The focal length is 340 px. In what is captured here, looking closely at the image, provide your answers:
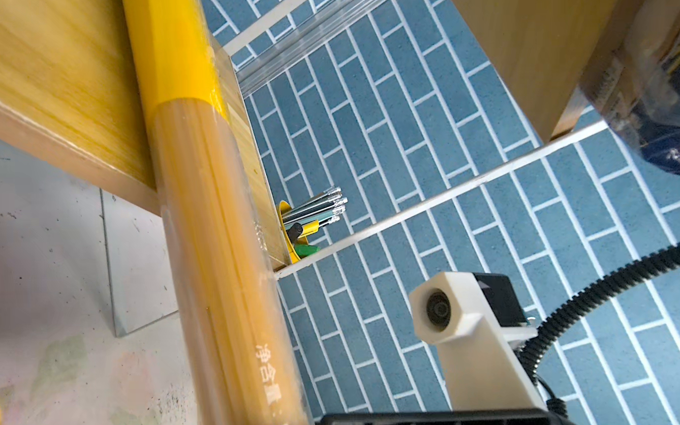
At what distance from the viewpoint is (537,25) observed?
7.57 inches

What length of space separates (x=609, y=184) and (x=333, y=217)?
38.2 cm

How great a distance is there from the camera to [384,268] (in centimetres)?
60.4

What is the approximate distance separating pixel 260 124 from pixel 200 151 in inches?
24.14

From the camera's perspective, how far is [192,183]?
0.10m

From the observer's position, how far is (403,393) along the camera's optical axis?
57.0 cm

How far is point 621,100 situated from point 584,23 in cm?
3.6

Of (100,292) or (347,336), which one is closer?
(100,292)

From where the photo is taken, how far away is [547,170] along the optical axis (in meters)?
0.58

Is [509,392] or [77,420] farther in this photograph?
[77,420]

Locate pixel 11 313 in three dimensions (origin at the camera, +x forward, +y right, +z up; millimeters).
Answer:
(184, -216, -60)

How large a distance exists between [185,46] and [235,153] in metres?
0.04

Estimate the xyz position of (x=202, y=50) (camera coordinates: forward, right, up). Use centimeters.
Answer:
(12.4, -5.0, 5.3)

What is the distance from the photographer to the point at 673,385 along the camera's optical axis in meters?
0.51

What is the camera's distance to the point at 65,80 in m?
0.09

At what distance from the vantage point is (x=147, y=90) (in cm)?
10.9

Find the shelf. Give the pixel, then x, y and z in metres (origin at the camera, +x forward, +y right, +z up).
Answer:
(51, 66), at (0.088, -0.080, 0.038)

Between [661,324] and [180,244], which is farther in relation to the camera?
[661,324]
